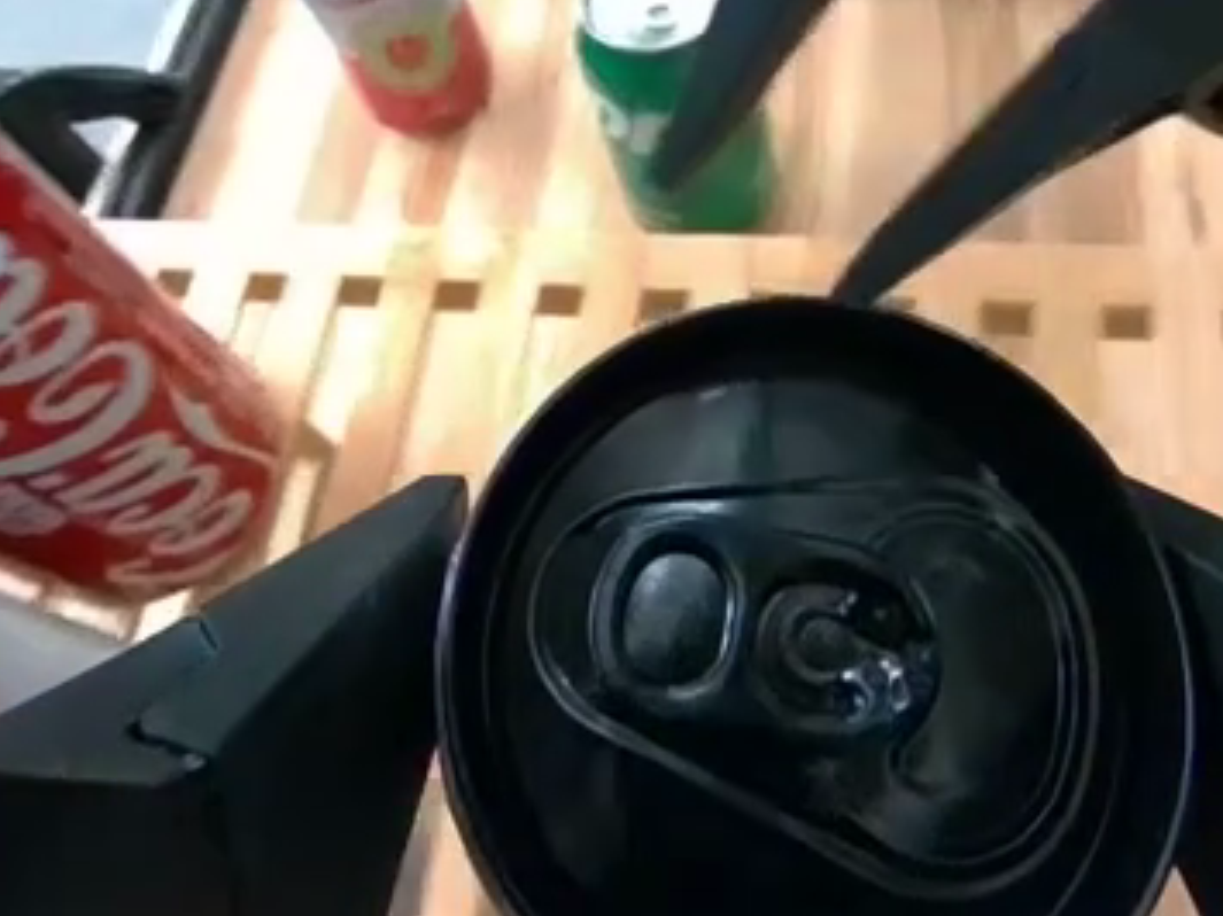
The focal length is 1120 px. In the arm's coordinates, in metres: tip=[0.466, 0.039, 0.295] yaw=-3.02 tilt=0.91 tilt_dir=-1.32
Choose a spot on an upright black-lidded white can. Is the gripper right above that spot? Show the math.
Upright black-lidded white can: pixel (811, 635)
Spot straight below the gripper: (779, 527)
Error right in the picture ~ 0.004 m
Error up in the picture ~ -0.016 m
Picture right, in the arm's axes = (cos(yaw), sin(yaw)) = (cos(-3.02), sin(-3.02)) = (-0.993, -0.121)
Picture up, in the arm's axes = (-sin(yaw), cos(yaw)) = (0.121, -0.993)
Move = error right * picture right + error up * picture up = 0.004 * (-0.993, -0.121) + (-0.016) * (0.121, -0.993) = (-0.006, 0.015) m
Target = tip + move = (0.466, 0.039) + (-0.006, 0.015) = (0.460, 0.054) m
Length of the move = sqrt((-0.006)**2 + 0.015**2) = 0.016 m
Lined up (within 0.02 m)? 0.016 < 0.02, so yes
